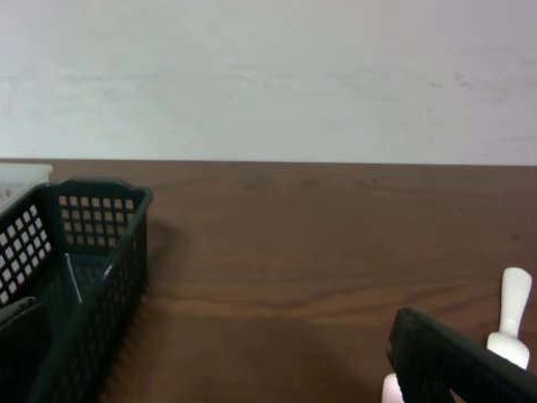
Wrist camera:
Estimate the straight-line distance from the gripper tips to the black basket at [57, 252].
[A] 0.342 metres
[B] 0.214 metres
A

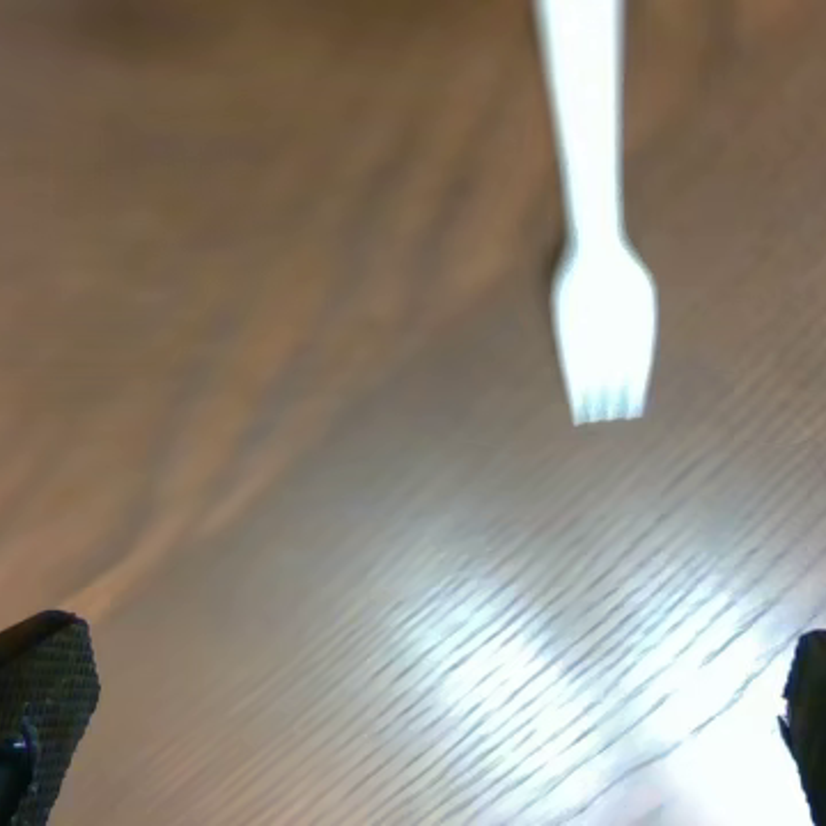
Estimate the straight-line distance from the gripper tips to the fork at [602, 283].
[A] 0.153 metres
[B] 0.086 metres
A

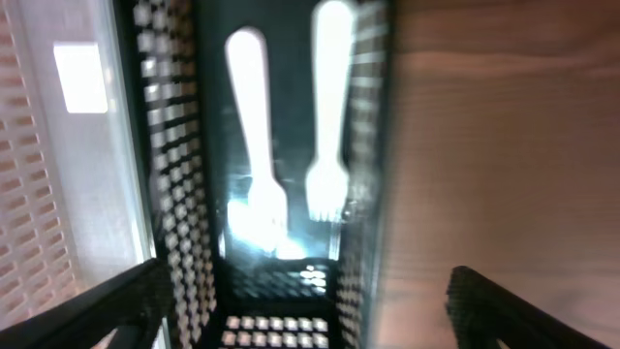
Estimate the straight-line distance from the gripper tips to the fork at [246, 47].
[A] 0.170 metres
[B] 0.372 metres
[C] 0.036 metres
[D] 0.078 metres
A

